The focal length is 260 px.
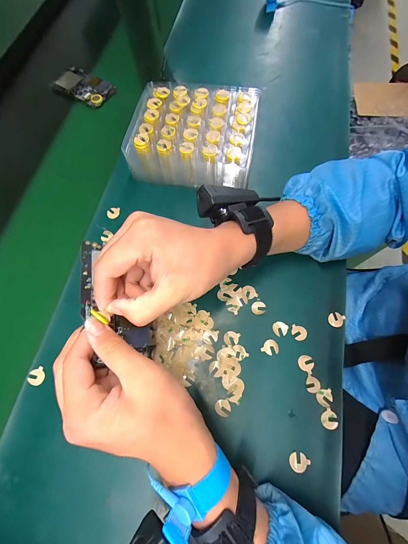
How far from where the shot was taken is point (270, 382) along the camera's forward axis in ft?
0.96

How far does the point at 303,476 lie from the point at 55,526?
0.25 metres

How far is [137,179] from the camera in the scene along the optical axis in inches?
15.07

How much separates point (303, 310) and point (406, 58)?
2.53m

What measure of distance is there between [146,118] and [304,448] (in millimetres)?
452

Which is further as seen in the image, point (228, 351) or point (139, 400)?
point (228, 351)

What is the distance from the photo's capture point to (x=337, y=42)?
0.50 m

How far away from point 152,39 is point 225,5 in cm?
30.3

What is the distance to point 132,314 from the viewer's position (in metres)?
0.21

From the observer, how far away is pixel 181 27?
1.652ft

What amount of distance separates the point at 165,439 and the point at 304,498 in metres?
0.18

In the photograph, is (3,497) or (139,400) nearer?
(139,400)

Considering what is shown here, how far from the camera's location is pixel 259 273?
0.34 meters

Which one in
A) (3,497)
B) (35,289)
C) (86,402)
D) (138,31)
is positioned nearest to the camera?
(86,402)

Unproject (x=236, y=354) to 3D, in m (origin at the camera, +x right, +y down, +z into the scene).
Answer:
(0.038, 0.097, 0.302)

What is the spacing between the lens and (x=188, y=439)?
19.7 centimetres

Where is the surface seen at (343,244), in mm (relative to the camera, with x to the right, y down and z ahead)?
(157, -31, 289)

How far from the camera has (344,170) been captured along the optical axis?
303 mm

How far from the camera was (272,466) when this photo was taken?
0.865ft

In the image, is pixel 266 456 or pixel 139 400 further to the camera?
pixel 266 456

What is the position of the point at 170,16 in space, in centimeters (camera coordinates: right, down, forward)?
(-10.6, -80.8, 81.1)

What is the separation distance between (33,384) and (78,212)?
49.5 cm

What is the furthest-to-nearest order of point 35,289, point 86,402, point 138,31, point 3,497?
1. point 35,289
2. point 138,31
3. point 3,497
4. point 86,402
